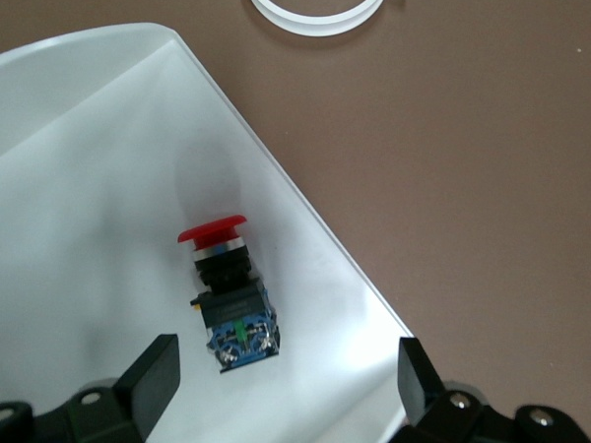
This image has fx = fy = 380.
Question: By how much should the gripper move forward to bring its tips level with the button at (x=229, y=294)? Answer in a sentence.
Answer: The along-axis distance from the fingertips to the button at (x=229, y=294) works out to 0.038 metres.

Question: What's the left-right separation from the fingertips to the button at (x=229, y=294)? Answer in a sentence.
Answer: Centering the tool tip on the button at (x=229, y=294) calls for a sideways translation of 0.035 metres to the left.

